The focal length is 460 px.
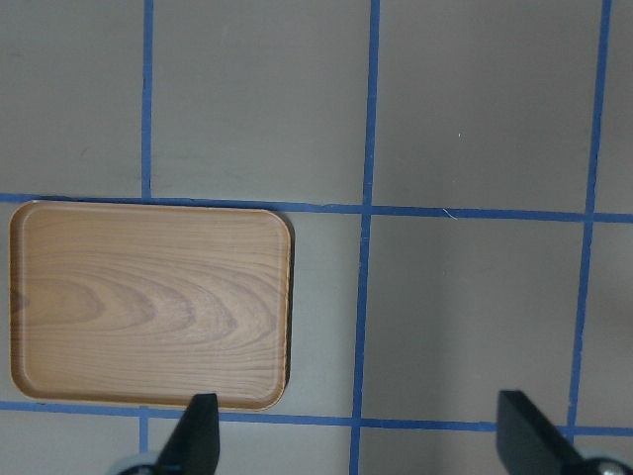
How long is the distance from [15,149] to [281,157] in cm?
29.5

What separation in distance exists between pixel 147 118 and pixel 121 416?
338 mm

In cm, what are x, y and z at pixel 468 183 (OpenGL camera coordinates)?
(16.3, 6.1, -50.0)

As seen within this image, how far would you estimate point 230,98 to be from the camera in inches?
19.60

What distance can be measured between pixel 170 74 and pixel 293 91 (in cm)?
13.4

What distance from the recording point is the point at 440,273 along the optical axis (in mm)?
507

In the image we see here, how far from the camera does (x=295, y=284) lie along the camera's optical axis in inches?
20.12

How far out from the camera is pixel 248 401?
519mm

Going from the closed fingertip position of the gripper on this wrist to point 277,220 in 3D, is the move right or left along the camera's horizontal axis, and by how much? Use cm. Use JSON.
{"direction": "left", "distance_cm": 5.8}

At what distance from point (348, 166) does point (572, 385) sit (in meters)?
0.35

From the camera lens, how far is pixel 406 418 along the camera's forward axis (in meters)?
0.52

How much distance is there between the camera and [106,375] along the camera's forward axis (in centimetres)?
52.1

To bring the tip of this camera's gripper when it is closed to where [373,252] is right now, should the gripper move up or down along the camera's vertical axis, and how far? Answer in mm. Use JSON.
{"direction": "up", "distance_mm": 42}

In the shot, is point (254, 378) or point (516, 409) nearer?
point (516, 409)

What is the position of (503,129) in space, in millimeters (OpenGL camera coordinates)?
(199, 119, -495)

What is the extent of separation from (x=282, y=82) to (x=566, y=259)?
0.37m

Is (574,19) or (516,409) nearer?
(516,409)

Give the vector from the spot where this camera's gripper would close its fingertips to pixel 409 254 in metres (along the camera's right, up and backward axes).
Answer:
(0.088, 0.040, -0.346)

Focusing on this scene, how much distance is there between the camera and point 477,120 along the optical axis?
1.623 feet

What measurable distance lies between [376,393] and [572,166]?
0.33 metres

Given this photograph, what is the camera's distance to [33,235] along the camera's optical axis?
1.673 ft

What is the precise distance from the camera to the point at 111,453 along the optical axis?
0.53 meters

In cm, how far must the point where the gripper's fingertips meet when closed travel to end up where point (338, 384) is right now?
37.4

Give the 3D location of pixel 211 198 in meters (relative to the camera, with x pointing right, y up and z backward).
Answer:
(-0.119, 0.045, -0.506)
